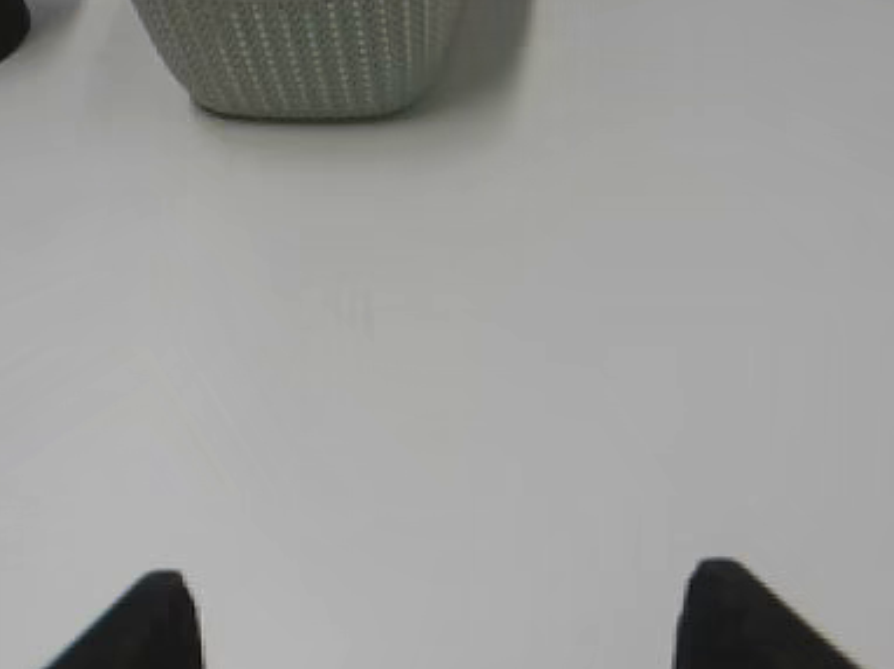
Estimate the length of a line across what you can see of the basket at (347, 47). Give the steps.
True size: about 13.8 cm
Edge pixels: (136, 8), (457, 8)
Size in pixels = 457 - 136 = 321 px
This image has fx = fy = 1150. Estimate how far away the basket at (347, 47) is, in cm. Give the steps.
Distance from the camera = focal length * true size / size in pixels = 1150 * 13.8 / 321 = 49.4 cm
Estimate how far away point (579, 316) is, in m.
0.444
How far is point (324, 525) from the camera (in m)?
0.394
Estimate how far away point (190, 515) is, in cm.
40.1
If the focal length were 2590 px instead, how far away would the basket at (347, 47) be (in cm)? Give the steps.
Distance from the camera = focal length * true size / size in pixels = 2590 * 13.8 / 321 = 111.3 cm
